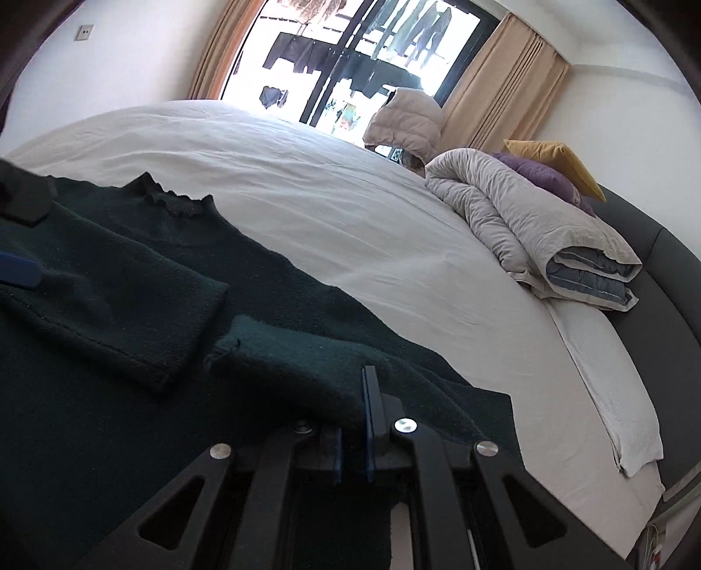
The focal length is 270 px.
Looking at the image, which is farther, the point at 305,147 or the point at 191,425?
the point at 305,147

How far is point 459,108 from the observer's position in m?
1.52

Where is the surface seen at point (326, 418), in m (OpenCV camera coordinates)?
(-0.011, 0.044, 0.094)

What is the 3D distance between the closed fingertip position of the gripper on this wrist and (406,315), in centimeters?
15.1

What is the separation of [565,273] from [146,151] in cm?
94.7

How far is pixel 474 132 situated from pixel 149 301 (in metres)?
2.27

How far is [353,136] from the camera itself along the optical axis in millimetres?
2568

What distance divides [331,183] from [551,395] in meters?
0.52

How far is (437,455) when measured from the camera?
0.07m

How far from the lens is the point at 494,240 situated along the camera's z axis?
689 millimetres

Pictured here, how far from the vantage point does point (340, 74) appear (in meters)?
1.52

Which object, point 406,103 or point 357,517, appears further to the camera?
point 406,103

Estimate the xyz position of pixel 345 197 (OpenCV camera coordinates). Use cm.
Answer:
(-1.5, -17.9, 44.0)

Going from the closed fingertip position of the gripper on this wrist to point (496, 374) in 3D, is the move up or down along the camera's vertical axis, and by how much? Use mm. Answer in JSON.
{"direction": "down", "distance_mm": 47}

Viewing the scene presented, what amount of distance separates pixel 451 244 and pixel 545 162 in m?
0.65

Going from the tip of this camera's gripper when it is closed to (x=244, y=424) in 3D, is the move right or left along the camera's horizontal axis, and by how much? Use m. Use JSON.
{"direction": "left", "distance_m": 0.054}

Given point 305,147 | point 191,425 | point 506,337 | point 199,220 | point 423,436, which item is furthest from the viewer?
point 305,147

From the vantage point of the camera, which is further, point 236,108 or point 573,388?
point 236,108

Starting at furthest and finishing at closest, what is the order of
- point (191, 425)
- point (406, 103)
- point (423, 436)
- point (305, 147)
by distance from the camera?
point (406, 103) > point (305, 147) > point (191, 425) > point (423, 436)

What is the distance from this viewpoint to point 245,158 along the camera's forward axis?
0.39m

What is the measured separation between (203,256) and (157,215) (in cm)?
6.8

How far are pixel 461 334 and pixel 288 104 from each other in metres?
3.19

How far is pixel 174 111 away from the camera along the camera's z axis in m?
0.47

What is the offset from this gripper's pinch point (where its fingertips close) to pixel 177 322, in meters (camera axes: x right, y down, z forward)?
(-0.104, -0.025, 0.003)

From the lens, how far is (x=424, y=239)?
1.551 ft

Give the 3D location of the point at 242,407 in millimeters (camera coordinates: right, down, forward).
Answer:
(-55, 52, 116)

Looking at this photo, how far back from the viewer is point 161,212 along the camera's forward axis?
0.18 m
